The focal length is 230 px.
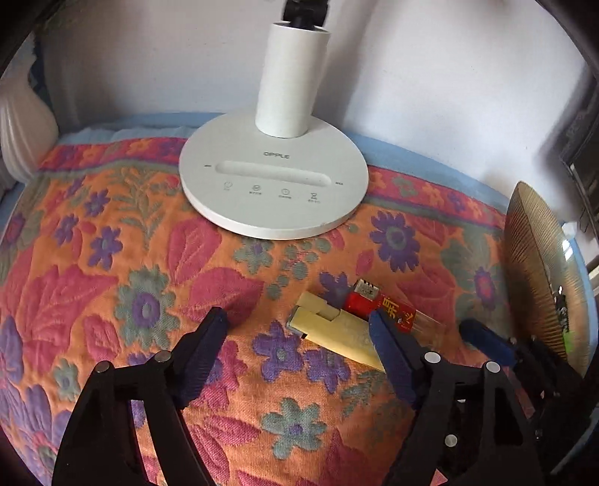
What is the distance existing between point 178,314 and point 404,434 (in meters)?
0.16

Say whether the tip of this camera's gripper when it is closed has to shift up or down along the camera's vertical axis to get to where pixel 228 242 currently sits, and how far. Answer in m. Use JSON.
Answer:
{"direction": "up", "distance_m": 0.040}

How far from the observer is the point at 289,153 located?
0.575 ft

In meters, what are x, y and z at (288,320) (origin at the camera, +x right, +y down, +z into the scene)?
(-0.004, 0.038, 0.120)

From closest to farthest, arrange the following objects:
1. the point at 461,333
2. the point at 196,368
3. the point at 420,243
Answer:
1. the point at 196,368
2. the point at 461,333
3. the point at 420,243

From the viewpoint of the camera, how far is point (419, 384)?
6.2cm

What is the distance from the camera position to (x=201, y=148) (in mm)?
162

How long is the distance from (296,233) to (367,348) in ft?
0.27

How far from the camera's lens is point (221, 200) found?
0.464 feet

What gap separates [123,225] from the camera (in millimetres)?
128

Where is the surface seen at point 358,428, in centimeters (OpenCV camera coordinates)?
(3.5, 10.1, 9.8)

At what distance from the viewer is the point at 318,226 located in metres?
0.15

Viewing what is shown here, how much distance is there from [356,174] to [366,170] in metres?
0.01

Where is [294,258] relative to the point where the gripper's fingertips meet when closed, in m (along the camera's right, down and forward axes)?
(-0.001, -0.029, 0.015)

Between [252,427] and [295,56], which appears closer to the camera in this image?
[252,427]

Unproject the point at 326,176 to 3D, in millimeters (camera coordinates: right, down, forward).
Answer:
(23, -57, 170)

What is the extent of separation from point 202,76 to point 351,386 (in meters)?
0.32

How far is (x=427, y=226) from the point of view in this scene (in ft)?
0.61

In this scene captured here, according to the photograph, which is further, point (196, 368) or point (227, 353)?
point (227, 353)

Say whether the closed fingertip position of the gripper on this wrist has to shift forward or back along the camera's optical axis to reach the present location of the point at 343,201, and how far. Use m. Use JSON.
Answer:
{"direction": "forward", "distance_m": 0.029}

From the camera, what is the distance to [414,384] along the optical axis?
2.46 inches

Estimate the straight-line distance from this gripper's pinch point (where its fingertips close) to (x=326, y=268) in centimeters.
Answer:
3.3

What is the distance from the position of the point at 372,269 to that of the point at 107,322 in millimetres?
178

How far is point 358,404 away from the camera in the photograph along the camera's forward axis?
106mm

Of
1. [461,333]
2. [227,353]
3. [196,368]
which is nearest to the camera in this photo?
[196,368]

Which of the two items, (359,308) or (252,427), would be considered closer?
(252,427)

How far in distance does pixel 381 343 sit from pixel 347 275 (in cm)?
5.7
